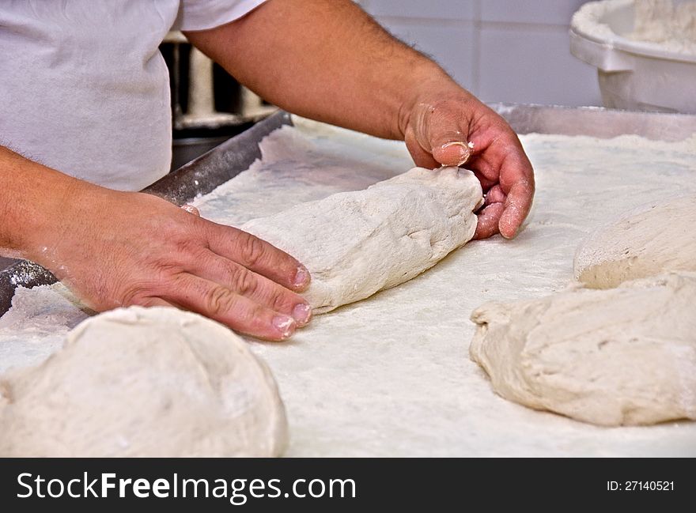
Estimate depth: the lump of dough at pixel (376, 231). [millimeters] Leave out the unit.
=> 966
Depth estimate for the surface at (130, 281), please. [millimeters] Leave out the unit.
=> 875
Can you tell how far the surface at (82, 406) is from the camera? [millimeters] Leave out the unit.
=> 720
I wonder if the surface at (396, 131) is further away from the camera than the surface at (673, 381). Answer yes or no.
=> Yes.
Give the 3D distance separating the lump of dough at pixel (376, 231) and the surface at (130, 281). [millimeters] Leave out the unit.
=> 195
